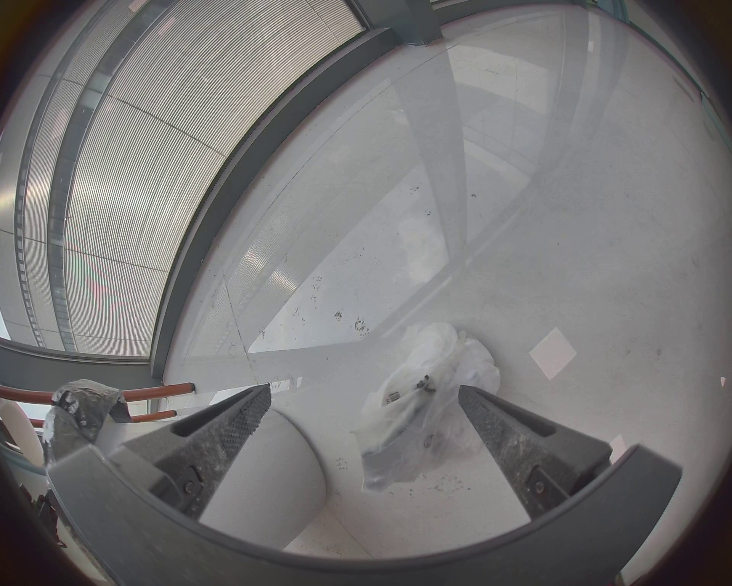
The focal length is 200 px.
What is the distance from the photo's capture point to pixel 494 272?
151 millimetres

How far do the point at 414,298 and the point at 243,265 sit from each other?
0.31m

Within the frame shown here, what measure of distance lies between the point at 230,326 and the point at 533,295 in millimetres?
433

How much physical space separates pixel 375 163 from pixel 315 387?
28.7 centimetres

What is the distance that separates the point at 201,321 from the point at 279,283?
305 mm

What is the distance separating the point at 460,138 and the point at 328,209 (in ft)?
0.61

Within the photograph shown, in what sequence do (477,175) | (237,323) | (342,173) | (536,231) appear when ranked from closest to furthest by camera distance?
(536,231) → (477,175) → (342,173) → (237,323)

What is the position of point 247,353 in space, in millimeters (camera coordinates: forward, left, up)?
(288, 191, -97)

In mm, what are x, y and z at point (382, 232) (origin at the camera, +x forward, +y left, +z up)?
(208, -19, 67)

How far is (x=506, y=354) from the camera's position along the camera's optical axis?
0.14 metres

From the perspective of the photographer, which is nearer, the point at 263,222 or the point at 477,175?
the point at 477,175

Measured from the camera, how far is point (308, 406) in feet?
0.72

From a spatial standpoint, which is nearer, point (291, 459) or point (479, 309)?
point (479, 309)

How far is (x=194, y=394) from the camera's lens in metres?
0.38

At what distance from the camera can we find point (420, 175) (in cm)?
19.6

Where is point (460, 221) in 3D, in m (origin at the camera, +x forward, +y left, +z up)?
(0.170, -0.092, 0.070)

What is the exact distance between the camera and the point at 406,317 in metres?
0.18

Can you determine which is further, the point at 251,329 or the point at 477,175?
the point at 251,329

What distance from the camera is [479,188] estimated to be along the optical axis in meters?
0.16

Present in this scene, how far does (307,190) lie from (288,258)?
0.11 metres

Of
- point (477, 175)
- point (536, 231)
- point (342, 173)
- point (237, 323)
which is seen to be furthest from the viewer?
point (237, 323)

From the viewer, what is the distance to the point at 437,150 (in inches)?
7.47

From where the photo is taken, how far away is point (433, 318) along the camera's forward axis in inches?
6.76
